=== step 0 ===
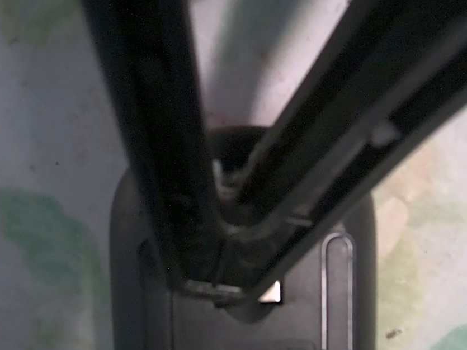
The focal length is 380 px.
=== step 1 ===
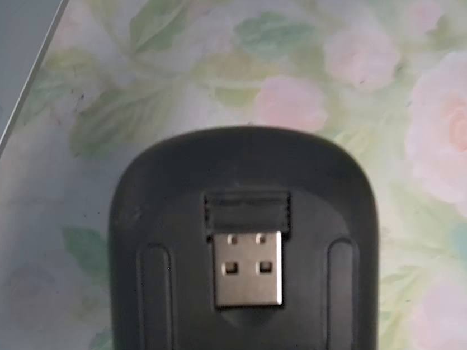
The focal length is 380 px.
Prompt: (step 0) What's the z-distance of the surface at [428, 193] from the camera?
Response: 3.5 in

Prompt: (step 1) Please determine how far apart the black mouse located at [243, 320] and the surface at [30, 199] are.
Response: 5.7 in

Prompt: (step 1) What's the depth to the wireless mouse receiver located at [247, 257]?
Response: 2.6 in

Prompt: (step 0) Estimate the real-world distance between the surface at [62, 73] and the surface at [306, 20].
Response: 2.3 in

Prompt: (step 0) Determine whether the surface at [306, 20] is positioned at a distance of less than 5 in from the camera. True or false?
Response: true

